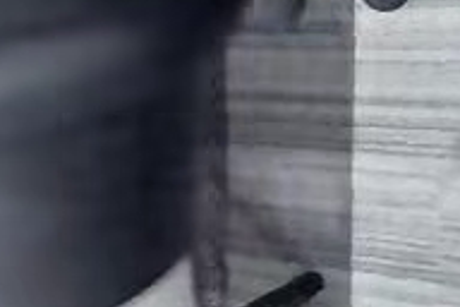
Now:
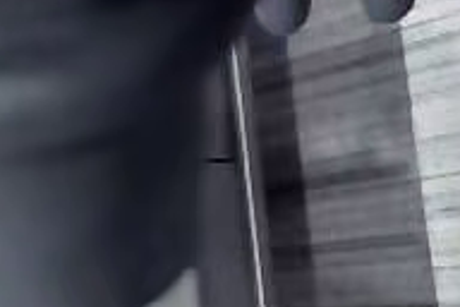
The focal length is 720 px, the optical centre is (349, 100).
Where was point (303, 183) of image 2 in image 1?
out of view
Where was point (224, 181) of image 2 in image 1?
out of view
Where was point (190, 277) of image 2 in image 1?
on the gripper
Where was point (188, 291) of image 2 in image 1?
on the gripper
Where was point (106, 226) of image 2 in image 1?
on the gripper
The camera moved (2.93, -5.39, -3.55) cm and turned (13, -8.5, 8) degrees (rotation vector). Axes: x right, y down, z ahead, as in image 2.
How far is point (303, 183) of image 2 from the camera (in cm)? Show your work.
Same point in image 1: out of view, so can't triangulate
Estimated depth: about 81.6 cm
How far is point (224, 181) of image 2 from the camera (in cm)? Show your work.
Same point in image 1: out of view, so can't triangulate
Estimated depth: about 50.6 cm
